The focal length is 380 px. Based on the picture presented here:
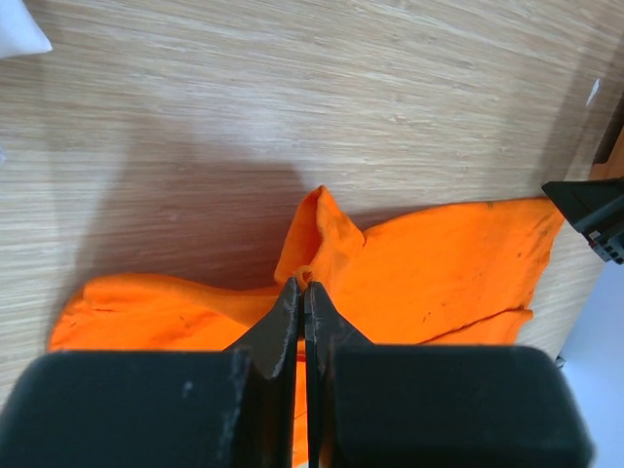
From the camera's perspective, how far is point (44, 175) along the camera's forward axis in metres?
0.20

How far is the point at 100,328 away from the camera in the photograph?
0.808ft

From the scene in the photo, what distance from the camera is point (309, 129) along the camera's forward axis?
0.896 feet

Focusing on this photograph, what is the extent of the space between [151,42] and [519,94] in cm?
33.8

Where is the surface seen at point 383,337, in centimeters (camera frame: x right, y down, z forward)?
(7.9, 11.3, 42.5)

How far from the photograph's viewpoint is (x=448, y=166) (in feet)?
1.20

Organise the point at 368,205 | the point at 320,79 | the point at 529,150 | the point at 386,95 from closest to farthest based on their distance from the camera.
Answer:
1. the point at 320,79
2. the point at 386,95
3. the point at 368,205
4. the point at 529,150

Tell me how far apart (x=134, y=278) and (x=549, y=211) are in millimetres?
497

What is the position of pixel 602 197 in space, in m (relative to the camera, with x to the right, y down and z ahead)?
(0.303, -0.041, 0.396)

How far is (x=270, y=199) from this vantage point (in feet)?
0.92

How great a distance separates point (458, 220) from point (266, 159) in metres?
0.24

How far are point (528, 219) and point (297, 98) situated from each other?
0.37 metres

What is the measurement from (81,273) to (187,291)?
64 millimetres

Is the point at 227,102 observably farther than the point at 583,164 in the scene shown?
No

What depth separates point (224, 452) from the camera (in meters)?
0.03

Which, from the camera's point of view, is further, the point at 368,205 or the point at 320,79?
the point at 368,205

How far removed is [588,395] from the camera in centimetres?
78.9

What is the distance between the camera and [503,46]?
335 mm

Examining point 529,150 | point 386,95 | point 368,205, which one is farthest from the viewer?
point 529,150

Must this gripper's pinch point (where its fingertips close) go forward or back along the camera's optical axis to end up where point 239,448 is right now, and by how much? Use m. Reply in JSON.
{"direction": "back", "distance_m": 0.117}

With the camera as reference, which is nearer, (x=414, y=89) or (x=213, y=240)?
(x=213, y=240)

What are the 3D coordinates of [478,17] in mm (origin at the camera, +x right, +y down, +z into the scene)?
(134, -178, 308)

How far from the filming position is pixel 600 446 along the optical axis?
775 mm

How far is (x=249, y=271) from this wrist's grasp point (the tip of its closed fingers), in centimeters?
15.6

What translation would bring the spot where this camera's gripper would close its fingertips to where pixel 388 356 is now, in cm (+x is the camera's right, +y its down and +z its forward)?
(1.0, -0.8, -11.6)

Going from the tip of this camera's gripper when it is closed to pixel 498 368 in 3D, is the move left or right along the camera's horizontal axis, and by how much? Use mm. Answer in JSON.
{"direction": "right", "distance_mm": 20}

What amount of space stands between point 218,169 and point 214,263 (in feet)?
0.23
